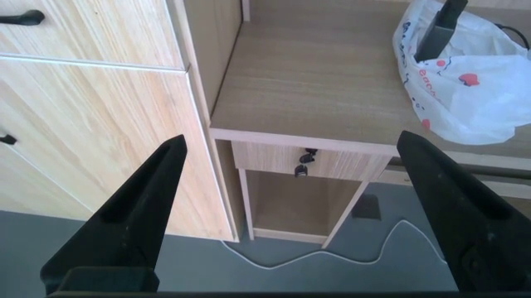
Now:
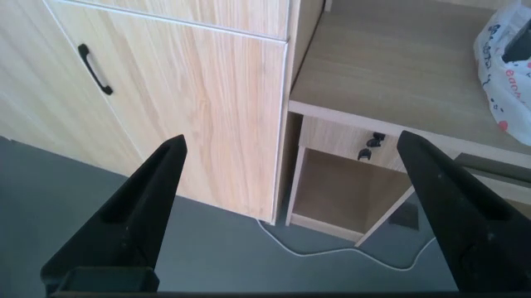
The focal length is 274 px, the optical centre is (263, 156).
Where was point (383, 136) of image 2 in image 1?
[315, 150]
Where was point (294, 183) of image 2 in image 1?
[246, 201]
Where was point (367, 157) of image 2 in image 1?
[305, 173]
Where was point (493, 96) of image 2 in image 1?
[413, 95]
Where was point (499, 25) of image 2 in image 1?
[409, 22]
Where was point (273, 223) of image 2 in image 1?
[237, 241]
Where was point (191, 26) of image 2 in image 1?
[76, 65]
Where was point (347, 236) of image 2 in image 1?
[312, 240]
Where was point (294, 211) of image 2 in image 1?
[255, 226]
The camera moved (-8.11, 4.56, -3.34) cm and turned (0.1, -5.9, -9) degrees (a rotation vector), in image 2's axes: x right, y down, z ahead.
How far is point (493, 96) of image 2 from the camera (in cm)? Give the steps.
In image 1: (413, 95)
Lens distortion: small
With the camera's turn undone = (413, 95) rotated by (-0.1, 5.9, 9) degrees = (460, 120)
Parallax in x = 460 − 493 = -33 px
Pixels from centre = 460 − 263 = 197 px
Depth = (focal length × move right − pixels from centre × move ahead) / parallax = (274 × (-8.11) − 197 × (-3.34)) / (-33) = (-2222.14 − (-657.98)) / (-33) = -1564.16 / (-33) = 47.4 cm
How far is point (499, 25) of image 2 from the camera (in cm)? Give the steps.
In image 1: (409, 22)
Lens distortion: small
With the camera's turn undone = (409, 22) rotated by (-0.1, 5.9, 9) degrees = (468, 42)
Parallax in x = 468 − 499 = -31 px
Pixels from centre = 468 − 263 = 205 px
Depth = (focal length × move right − pixels from centre × move ahead) / parallax = (274 × (-8.11) − 205 × (-3.34)) / (-31) = (-2222.14 − (-684.7)) / (-31) = -1537.44 / (-31) = 49.6 cm
